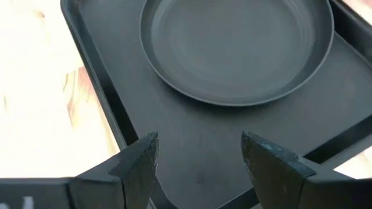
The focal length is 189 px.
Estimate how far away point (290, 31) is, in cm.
27.5
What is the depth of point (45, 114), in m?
0.28
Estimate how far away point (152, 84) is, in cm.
27.2
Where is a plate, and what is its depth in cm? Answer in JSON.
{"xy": [236, 49], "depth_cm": 27.9}
